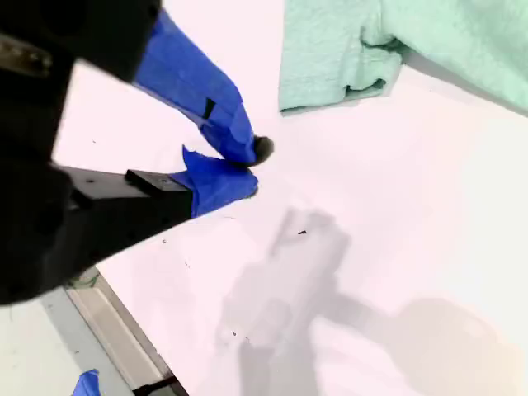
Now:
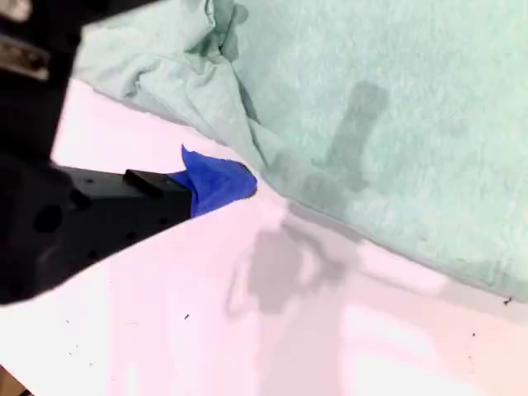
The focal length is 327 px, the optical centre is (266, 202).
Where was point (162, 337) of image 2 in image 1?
[262, 246]
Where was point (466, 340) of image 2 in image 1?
out of view
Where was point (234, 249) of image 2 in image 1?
[422, 176]
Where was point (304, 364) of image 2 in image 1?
[483, 339]
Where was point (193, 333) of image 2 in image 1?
[312, 255]
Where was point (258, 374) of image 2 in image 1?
[399, 329]
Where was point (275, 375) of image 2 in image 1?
[427, 338]
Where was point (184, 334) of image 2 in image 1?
[298, 252]
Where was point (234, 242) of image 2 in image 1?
[426, 168]
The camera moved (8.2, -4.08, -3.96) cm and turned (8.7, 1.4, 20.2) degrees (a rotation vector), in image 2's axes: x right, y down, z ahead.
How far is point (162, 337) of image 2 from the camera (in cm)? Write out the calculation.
Same point in image 1: (262, 246)
Lens distortion: small
With the camera's turn undone = (262, 246) rotated by (-8.7, -1.4, -20.2) degrees = (279, 297)
Parallax in x = 279 - 162 = 117 px
Pixels from centre = 279 - 266 = 13 px
Depth = (focal length * move right - pixels from centre * move ahead) / parallax = (327 * 8.2 - 13 * (-3.96)) / 117 = (2681.4 - (-51.48)) / 117 = 2732.88 / 117 = 23.4 cm
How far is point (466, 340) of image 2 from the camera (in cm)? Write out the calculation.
Same point in image 1: out of view, so can't triangulate
Estimated depth: about 12.1 cm
